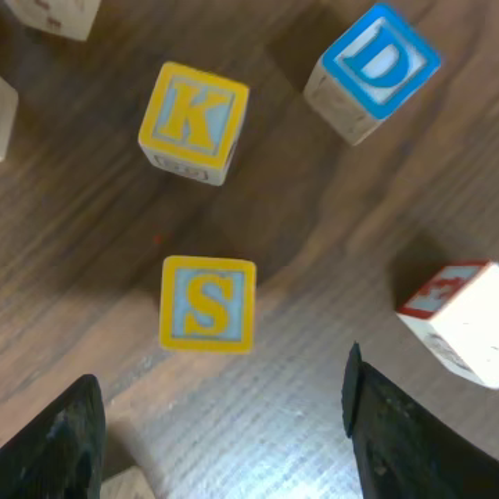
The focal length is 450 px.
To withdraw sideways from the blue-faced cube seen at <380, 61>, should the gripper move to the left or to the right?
left
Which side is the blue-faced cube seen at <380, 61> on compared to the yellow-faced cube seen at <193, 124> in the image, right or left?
right
